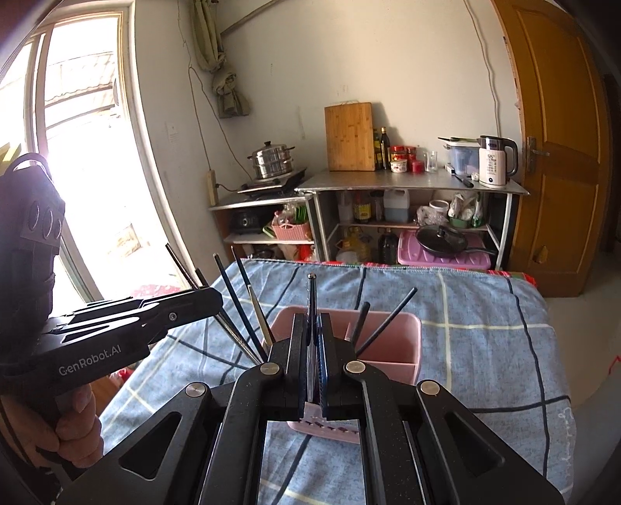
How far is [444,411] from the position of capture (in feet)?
0.172

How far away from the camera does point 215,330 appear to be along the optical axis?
43.9 cm

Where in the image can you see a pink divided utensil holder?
(392,330)

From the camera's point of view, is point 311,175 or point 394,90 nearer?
point 394,90

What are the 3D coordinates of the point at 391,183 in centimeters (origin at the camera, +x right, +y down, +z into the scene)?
(39.8, -37.2, 105.8)

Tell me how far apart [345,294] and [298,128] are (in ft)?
4.580

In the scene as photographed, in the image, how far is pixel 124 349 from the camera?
69 millimetres

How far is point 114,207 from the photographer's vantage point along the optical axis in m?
2.496

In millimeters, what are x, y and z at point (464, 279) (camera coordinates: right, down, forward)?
(322, 37, 419)

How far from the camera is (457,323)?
0.340 meters

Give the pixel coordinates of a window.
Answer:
(78, 155)

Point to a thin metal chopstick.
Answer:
(311, 291)

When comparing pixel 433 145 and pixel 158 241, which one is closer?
pixel 433 145

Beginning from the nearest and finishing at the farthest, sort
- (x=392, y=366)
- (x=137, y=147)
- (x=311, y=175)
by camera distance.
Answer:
(x=392, y=366)
(x=137, y=147)
(x=311, y=175)

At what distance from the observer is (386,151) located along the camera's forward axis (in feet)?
4.222

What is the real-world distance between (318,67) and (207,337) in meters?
1.601

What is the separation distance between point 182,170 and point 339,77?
1135 mm

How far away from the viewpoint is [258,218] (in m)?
1.528

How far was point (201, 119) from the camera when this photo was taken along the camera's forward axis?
1254 millimetres

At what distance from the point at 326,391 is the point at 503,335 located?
38.8cm
